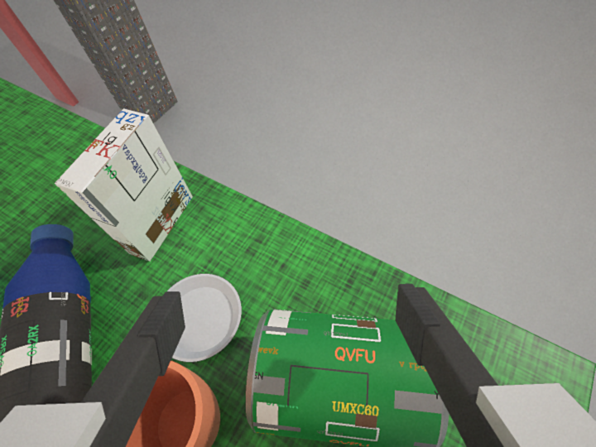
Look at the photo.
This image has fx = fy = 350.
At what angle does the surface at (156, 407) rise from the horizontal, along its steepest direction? About 77°
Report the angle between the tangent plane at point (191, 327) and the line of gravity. About 90°
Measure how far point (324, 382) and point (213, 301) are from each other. About 13.3 cm
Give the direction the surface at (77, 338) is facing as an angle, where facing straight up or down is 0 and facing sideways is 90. About 73°
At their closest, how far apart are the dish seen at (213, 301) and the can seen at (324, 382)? About 2.6 cm
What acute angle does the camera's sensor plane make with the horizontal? About 32°
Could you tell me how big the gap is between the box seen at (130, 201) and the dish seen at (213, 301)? About 4.2 cm
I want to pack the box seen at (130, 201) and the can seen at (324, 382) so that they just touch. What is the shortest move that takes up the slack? About 13.0 cm
